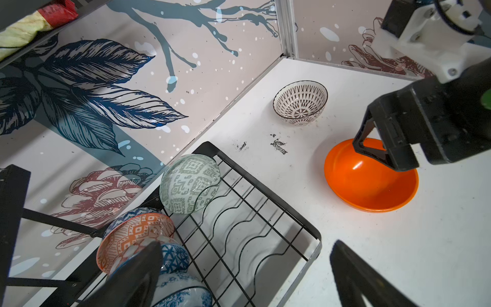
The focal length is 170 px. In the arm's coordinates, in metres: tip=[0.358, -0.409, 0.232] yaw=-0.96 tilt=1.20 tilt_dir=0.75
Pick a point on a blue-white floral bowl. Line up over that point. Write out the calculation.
Blue-white floral bowl: pixel (179, 290)
Where the gripper would land: (291, 285)
Offset right in the picture ≈ -0.119 m
Offset up in the picture ≈ -0.007 m
Picture right, in the arm's axes = (cos(yaw), sin(yaw)) = (cos(-0.96), sin(-0.96)) = (0.574, -0.819)
Picture up, in the arm's axes = (-sin(yaw), cos(yaw)) = (0.819, 0.574)
Move = offset right × picture right + offset up × picture up = -0.119 × (0.574, -0.819) + (-0.007) × (0.819, 0.574) = (-0.074, 0.093) m
New position = tip + move = (0.358, -0.409) + (-0.074, 0.093) = (0.284, -0.316) m
Length of the move = √((-0.074)² + 0.093²) = 0.119 m
Lined up before moving (within 0.02 m)? 0.119 ≥ 0.02, so no
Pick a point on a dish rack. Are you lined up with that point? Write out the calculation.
Dish rack: pixel (253, 245)
Where the gripper would land: (291, 285)
Offset right in the picture ≈ -0.055 m
Offset up in the picture ≈ 0.053 m
Picture right, in the arm's axes = (cos(yaw), sin(yaw)) = (cos(-0.96), sin(-0.96)) = (0.574, -0.819)
Picture up, in the arm's axes = (-sin(yaw), cos(yaw)) = (0.819, 0.574)
Move = offset right × picture right + offset up × picture up = -0.055 × (0.574, -0.819) + 0.053 × (0.819, 0.574) = (0.012, 0.075) m
New position = tip + move = (0.358, -0.409) + (0.012, 0.075) = (0.370, -0.334) m
Length of the move = √(0.012² + 0.075²) = 0.076 m
Lined up (within 0.02 m)? 0.076 ≥ 0.02, so no
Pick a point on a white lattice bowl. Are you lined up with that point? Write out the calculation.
White lattice bowl: pixel (299, 102)
Where the gripper would land: (291, 285)
Offset right in the picture ≈ 0.083 m
Offset up in the picture ≈ 0.336 m
Picture right, in the arm's axes = (cos(yaw), sin(yaw)) = (cos(-0.96), sin(-0.96)) = (0.574, -0.819)
Picture up, in the arm's axes = (-sin(yaw), cos(yaw)) = (0.819, 0.574)
Move = offset right × picture right + offset up × picture up = 0.083 × (0.574, -0.819) + 0.336 × (0.819, 0.574) = (0.323, 0.125) m
New position = tip + move = (0.358, -0.409) + (0.323, 0.125) = (0.681, -0.284) m
Length of the move = √(0.323² + 0.125²) = 0.346 m
Lined up (within 0.02 m)? 0.346 ≥ 0.02, so no
